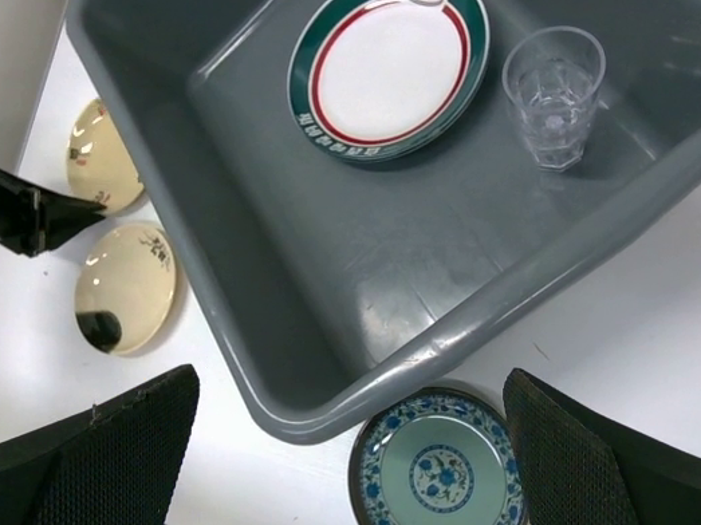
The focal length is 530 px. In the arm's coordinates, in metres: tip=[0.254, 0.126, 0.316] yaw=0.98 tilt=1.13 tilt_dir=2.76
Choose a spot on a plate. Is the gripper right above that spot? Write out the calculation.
Plate: at (386, 68)
Spot straight below the gripper: (516, 408)
Error right in the picture ≈ -0.102 m
Error up in the picture ≈ 0.321 m
Picture right, in the arm's axes = (cos(yaw), sin(yaw)) = (cos(0.98), sin(0.98)) = (0.557, 0.830)
Picture up, in the arm's axes = (-sin(yaw), cos(yaw)) = (-0.830, 0.557)
Move = error right × picture right + error up × picture up = -0.102 × (0.557, 0.830) + 0.321 × (-0.830, 0.557) = (-0.323, 0.094) m
Goal = tip + move = (0.254, 0.126) + (-0.323, 0.094) = (-0.069, 0.220) m
Distance to move = √((-0.323)² + 0.094²) = 0.336 m
Lined up (within 0.02 m)? 0.336 ≥ 0.02, so no
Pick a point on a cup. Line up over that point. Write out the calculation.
Cup: at (552, 75)
Spot straight below the gripper: (516, 408)
Error right in the picture ≈ 0.051 m
Error up in the picture ≈ 0.228 m
Picture right, in the arm's axes = (cos(yaw), sin(yaw)) = (cos(0.98), sin(0.98)) = (0.557, 0.830)
Picture up, in the arm's axes = (-sin(yaw), cos(yaw)) = (-0.830, 0.557)
Move = error right × picture right + error up × picture up = 0.051 × (0.557, 0.830) + 0.228 × (-0.830, 0.557) = (-0.161, 0.169) m
Goal = tip + move = (0.254, 0.126) + (-0.161, 0.169) = (0.093, 0.295) m
Distance to move = √((-0.161)² + 0.169²) = 0.233 m
Lined up before moving (within 0.02 m)? 0.233 ≥ 0.02, so no
